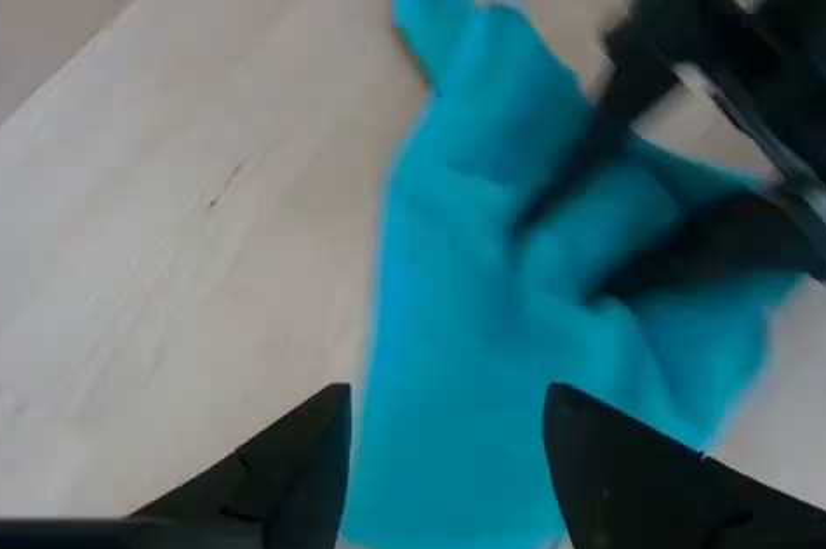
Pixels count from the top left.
<question>how much distance between gripper fingers and the towel at 513,383</question>
<answer>10.1 cm</answer>
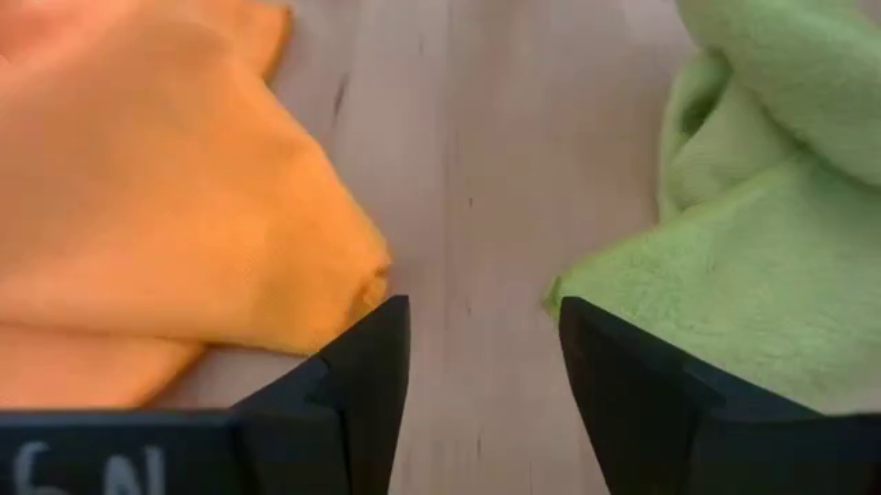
<question>how much distance between gripper fingers and the orange towel at 167,206</question>
<answer>12.6 cm</answer>
